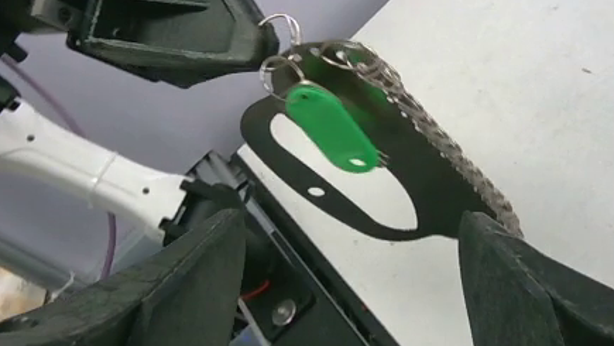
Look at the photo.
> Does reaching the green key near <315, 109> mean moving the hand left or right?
Looks like left.
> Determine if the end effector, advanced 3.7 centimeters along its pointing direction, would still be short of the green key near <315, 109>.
Yes
